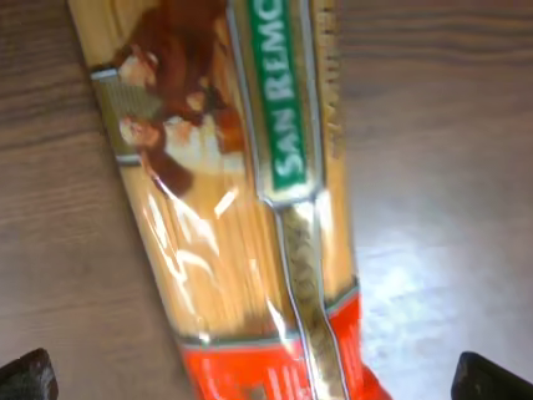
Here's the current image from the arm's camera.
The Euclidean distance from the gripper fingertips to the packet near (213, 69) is 9 centimetres.
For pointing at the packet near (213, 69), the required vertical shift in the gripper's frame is up.
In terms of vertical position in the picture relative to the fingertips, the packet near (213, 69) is further up.
